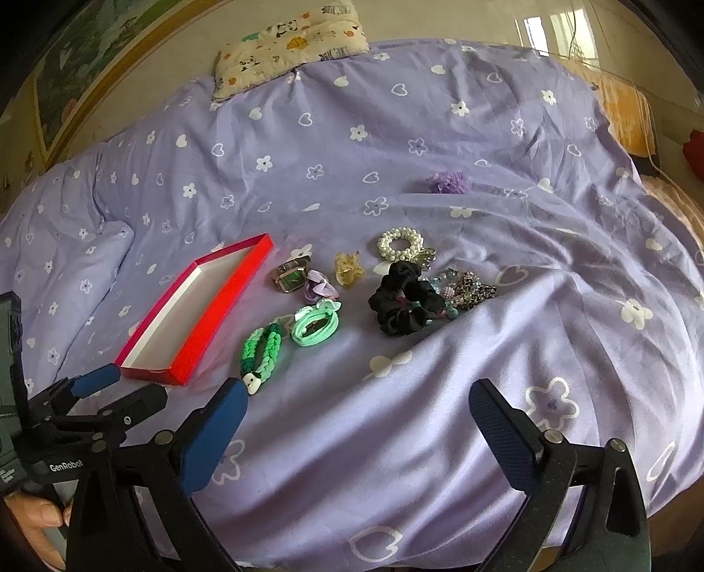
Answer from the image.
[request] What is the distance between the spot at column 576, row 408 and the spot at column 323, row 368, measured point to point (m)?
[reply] 0.196 metres
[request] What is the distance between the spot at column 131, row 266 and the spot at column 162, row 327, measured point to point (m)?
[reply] 0.481 metres
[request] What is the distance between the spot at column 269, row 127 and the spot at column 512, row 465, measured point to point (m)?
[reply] 0.754 metres
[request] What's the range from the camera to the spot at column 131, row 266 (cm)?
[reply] 63.4 centimetres
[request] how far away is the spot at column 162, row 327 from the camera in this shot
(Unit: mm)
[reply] 381 millimetres
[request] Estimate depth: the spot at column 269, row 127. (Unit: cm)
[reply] 56.1 centimetres
